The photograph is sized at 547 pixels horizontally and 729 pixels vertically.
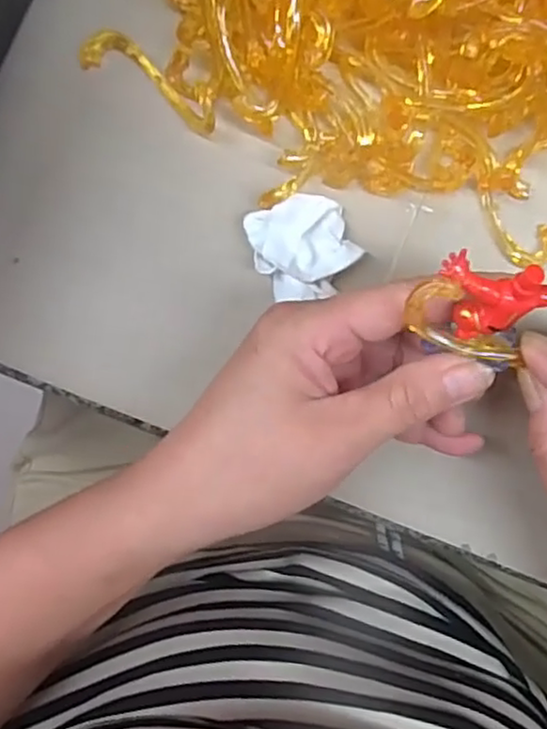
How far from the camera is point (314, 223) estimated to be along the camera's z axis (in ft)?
0.877

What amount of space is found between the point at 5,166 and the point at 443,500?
8.84 inches

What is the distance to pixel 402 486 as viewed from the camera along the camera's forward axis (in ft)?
0.940

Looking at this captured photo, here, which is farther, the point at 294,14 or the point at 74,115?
the point at 74,115

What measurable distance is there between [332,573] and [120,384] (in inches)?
5.69

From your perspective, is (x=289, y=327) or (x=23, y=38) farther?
(x=23, y=38)

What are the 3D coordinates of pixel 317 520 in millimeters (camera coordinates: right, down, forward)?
(26, 89, 383)

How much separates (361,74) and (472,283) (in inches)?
4.38

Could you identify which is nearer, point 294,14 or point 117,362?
point 294,14

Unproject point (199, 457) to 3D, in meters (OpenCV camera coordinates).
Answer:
(-0.023, 0.030, 0.224)

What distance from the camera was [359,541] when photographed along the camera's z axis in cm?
37.1

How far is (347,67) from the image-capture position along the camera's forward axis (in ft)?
0.869

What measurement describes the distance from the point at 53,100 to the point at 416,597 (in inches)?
11.10

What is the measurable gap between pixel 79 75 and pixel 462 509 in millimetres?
237

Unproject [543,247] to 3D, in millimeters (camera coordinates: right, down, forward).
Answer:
(115, -50, 272)

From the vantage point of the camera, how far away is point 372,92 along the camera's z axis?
26.7 centimetres

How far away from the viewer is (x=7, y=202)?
283 mm

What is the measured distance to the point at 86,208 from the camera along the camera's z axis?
283 millimetres

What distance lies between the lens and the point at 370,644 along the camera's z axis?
12.14 inches

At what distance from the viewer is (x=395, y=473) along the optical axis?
28.7cm

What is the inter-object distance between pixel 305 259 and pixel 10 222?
117 mm
